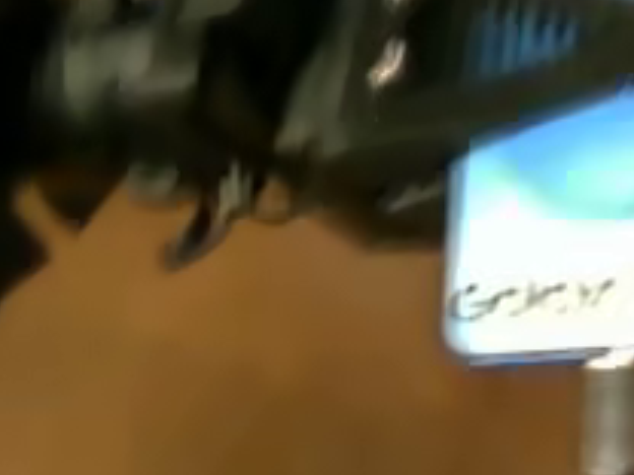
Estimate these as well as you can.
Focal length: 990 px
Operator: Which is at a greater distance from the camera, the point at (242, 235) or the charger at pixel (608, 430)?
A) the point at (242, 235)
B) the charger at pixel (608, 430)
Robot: A
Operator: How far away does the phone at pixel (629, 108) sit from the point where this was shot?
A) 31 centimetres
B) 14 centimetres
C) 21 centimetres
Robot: C
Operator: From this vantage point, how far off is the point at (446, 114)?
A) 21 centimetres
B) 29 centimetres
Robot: A
